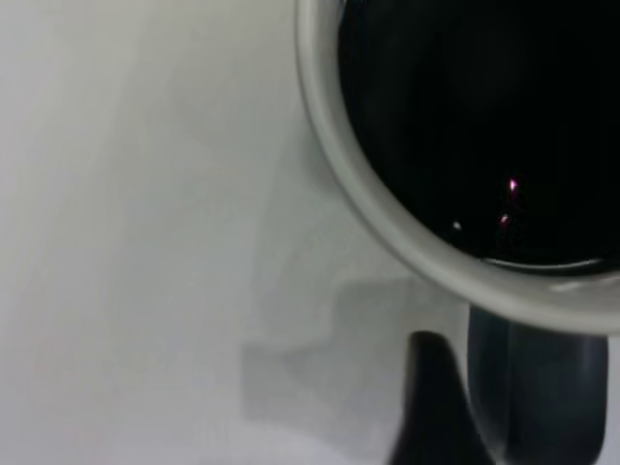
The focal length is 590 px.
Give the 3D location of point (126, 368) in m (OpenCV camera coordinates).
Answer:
(-0.066, 0.045, 0.207)

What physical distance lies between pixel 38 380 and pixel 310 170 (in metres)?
0.12

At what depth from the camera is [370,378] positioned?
0.637 feet

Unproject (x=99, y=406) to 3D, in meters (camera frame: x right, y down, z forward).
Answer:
(-0.076, 0.059, 0.211)

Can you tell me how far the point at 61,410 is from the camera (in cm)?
21.3

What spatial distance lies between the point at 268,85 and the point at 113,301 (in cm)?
9.1

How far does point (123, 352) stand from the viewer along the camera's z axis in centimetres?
20.7

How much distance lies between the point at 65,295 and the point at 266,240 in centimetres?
7.5

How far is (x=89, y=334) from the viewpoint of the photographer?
0.21 metres

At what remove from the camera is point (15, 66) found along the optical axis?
20.2cm

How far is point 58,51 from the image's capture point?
199 mm

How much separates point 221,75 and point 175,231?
2.10 inches

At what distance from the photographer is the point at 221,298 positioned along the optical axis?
0.654 ft

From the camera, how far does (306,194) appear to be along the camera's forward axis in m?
0.19

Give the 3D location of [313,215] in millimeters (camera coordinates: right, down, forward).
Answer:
(-1, -8, 191)

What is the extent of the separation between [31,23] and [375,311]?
14.9cm

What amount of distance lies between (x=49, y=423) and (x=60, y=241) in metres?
0.07

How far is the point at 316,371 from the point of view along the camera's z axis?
0.20 meters

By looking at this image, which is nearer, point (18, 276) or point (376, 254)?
point (376, 254)
